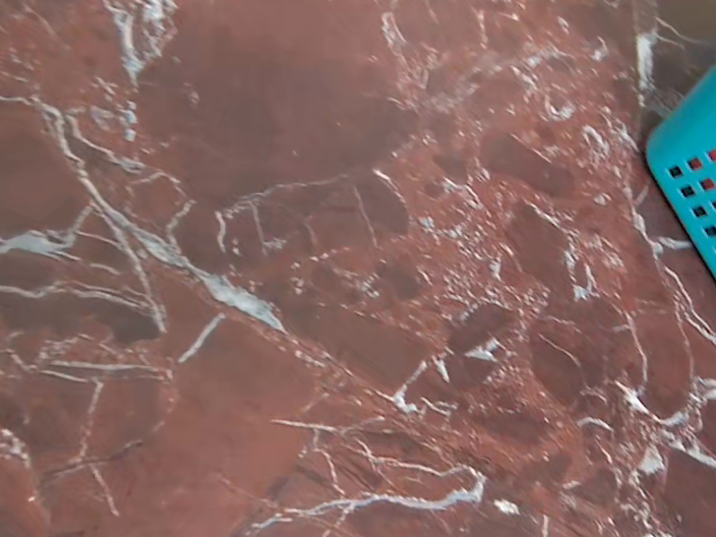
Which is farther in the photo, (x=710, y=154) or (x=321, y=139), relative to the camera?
(x=710, y=154)

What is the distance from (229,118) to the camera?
26.1 centimetres

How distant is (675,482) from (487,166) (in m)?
0.156

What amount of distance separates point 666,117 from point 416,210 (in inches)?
5.69

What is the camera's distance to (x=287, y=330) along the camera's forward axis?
25.1 centimetres

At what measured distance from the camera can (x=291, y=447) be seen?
0.243m

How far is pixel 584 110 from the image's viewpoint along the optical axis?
338 millimetres

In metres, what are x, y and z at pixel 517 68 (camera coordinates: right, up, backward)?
(0.080, 0.095, -0.326)

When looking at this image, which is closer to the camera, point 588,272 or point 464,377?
point 464,377

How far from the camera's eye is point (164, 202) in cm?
24.4

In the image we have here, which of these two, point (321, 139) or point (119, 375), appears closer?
point (119, 375)

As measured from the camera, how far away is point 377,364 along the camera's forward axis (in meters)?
0.262

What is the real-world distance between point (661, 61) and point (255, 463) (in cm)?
30.3

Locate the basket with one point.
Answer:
(710, 139)

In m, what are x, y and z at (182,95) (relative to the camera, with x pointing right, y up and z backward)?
(-0.069, 0.064, -0.256)

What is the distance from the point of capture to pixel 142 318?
0.232m

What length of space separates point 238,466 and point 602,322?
0.176 m

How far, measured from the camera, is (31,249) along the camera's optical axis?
22.3 cm
